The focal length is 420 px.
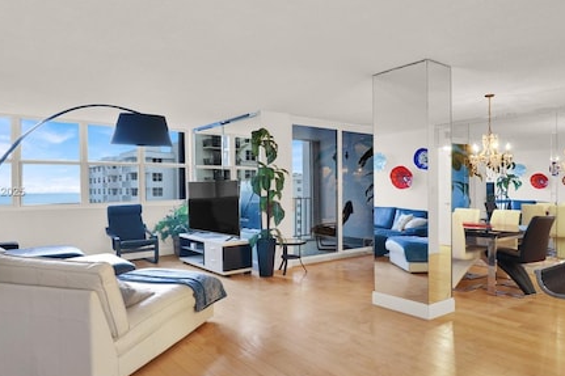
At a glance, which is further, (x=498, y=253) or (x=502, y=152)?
(x=502, y=152)

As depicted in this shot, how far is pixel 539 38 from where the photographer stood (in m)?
3.32

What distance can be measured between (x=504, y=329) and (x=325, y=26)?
289cm

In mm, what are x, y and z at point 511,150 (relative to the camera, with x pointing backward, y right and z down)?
(-6264, 3377, -559)

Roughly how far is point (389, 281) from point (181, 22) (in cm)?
305

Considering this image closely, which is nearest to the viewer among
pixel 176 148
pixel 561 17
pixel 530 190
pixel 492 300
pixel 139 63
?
pixel 561 17

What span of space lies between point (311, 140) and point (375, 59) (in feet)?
10.4

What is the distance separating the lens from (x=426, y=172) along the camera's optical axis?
396 centimetres

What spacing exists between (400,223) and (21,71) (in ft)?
13.0

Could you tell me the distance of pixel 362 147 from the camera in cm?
719

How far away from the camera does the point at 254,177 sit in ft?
19.0

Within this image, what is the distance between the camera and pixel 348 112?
20.2ft

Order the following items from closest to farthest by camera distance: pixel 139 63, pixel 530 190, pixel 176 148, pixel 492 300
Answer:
pixel 139 63, pixel 492 300, pixel 530 190, pixel 176 148

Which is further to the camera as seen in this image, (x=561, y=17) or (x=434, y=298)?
(x=434, y=298)

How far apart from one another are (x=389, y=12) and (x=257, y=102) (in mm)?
2949

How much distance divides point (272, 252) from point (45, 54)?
350 cm

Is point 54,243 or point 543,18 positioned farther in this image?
point 54,243

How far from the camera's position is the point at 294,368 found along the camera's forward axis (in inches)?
111

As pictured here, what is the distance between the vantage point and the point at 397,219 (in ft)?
14.2

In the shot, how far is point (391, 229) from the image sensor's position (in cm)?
442

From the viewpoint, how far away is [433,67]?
386 centimetres

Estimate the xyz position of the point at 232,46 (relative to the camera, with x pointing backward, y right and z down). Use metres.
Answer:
(-3.39, -0.40, -1.14)

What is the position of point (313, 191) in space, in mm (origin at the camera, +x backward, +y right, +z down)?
(-6973, 515, 66)
